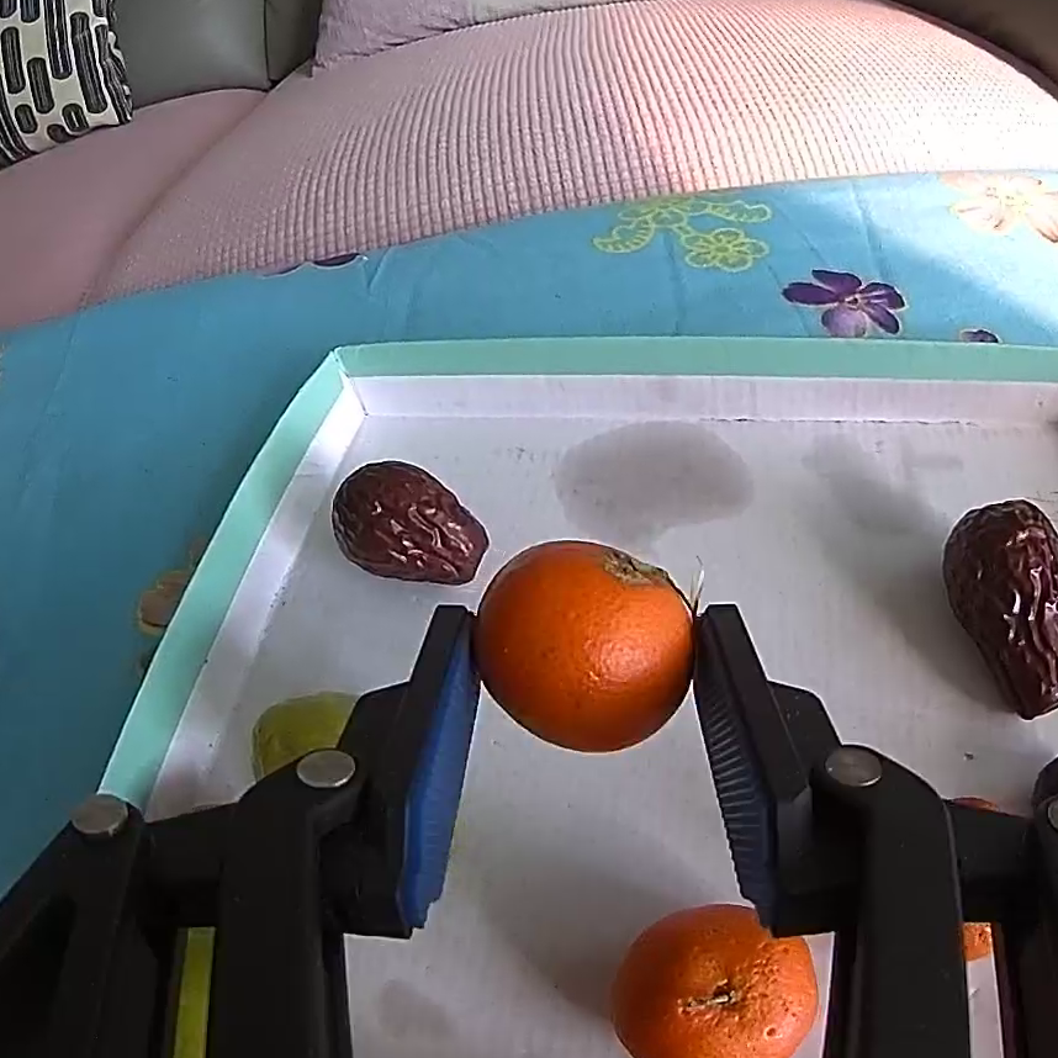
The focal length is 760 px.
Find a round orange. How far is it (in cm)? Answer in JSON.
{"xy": [578, 633], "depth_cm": 10.5}
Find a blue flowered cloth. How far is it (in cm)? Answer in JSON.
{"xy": [58, 471], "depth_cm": 28.2}
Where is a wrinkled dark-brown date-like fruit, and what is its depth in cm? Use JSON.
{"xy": [1003, 555], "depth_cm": 16.0}
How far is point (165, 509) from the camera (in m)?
0.26
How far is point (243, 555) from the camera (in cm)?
21.0
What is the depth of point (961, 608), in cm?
17.0
